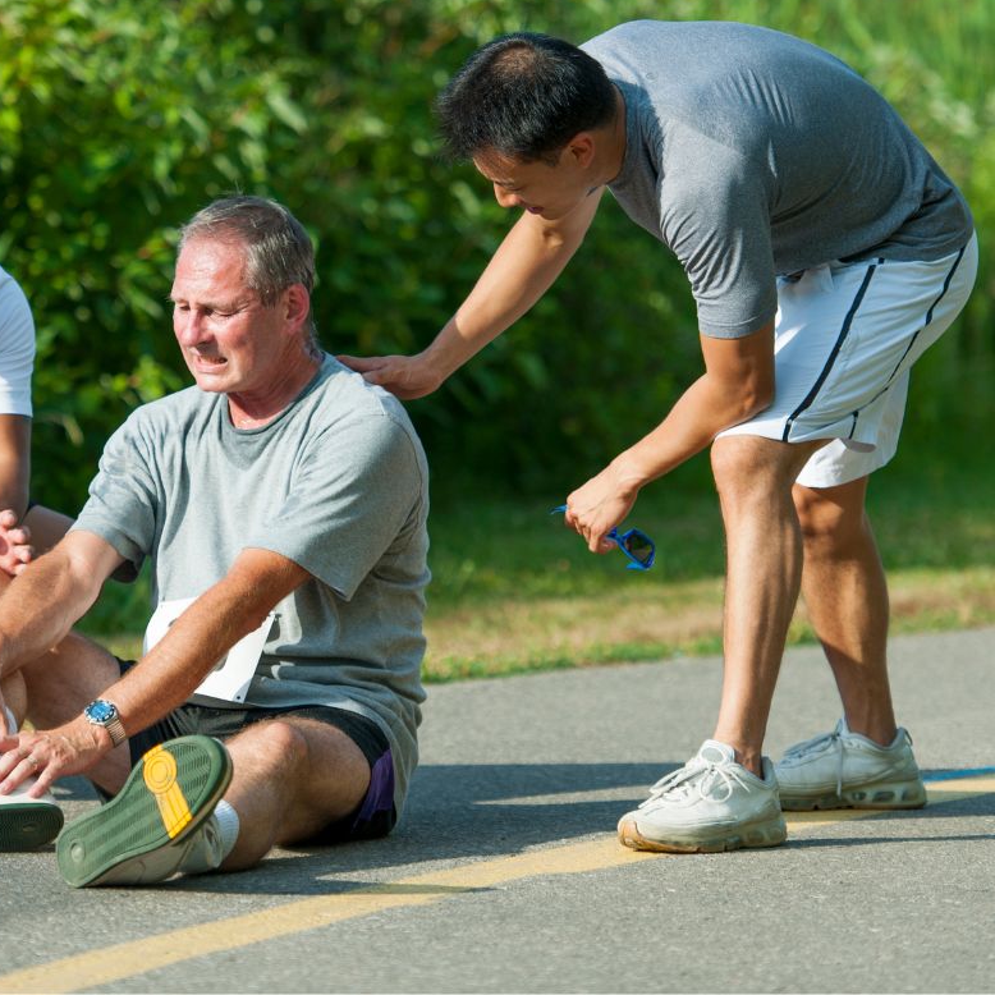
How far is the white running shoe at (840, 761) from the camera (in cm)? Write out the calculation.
Opposite edges: (773, 767), (918, 765)
Actual size across the line of sight ≈ 31.8 cm
Size in the image = √((918 - 773)² + (767 - 765)²) = 145 px
Focal length ≈ 4300 px
Depth = focal length × actual size / size in the image = 4300 × 31.8 / 145 = 943.0 cm
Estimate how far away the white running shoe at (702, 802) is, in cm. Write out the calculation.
Opposite edges: (618, 825), (786, 825)
Actual size across the line of sight ≈ 32.8 cm
Size in the image = 786 - 618 = 168 px
Depth = focal length × actual size / size in the image = 4300 × 32.8 / 168 = 839.5 cm
